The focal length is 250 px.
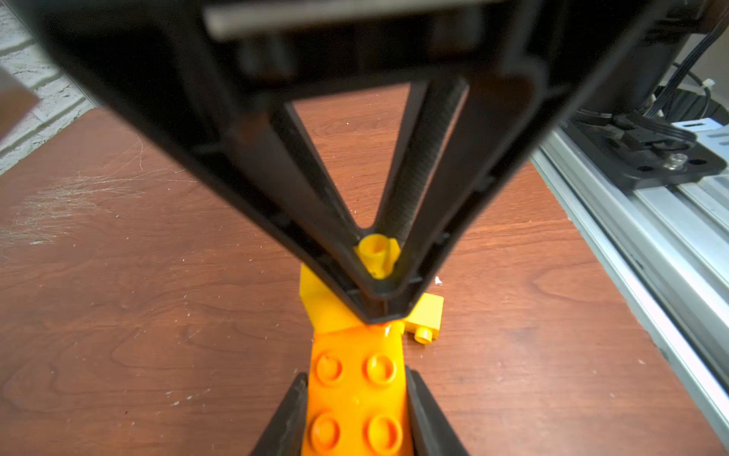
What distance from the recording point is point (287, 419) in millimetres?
70

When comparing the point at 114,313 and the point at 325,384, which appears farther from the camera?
the point at 114,313

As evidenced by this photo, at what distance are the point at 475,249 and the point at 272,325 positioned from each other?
149mm

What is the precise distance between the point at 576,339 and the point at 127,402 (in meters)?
0.265

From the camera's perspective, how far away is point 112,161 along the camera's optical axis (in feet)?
1.159

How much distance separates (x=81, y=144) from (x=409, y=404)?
608 millimetres

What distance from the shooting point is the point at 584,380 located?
0.421 feet

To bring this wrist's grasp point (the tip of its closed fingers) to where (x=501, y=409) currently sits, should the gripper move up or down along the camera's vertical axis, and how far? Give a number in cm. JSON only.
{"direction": "down", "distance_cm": 3.0}

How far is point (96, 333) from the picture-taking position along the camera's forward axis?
7.45 inches

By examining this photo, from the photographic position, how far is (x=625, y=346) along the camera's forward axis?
135mm

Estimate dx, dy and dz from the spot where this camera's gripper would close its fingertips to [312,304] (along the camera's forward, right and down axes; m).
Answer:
(0.005, -0.018, -0.025)

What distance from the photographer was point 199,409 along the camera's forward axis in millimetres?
147

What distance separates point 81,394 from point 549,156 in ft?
1.324

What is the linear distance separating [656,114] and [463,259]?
229 millimetres

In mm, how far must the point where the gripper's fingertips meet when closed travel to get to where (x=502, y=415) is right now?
82

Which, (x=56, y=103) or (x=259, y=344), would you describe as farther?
(x=56, y=103)

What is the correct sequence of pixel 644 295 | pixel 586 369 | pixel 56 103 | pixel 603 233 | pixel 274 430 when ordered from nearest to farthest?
pixel 274 430 < pixel 586 369 < pixel 644 295 < pixel 603 233 < pixel 56 103

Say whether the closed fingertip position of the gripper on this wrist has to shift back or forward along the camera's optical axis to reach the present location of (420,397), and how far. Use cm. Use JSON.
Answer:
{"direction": "back", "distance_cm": 1.8}

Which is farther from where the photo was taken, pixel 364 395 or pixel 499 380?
pixel 499 380

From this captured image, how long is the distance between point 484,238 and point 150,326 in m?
0.249

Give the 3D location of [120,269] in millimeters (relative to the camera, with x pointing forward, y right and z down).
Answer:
(223, -208, 29)

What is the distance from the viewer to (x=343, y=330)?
0.095 m

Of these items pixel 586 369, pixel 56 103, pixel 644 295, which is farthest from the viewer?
pixel 56 103

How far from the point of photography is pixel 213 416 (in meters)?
0.144

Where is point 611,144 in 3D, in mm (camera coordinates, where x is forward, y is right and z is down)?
(223, 221, -74)

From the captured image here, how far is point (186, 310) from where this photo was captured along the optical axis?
0.188m

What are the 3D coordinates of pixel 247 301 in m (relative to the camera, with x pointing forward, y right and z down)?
(0.184, -0.080, 0.045)
